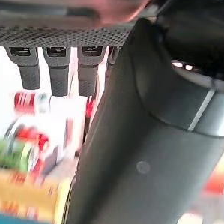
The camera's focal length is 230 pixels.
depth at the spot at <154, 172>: 65 mm
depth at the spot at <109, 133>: 65 mm
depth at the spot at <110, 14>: 61 mm
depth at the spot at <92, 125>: 75 mm
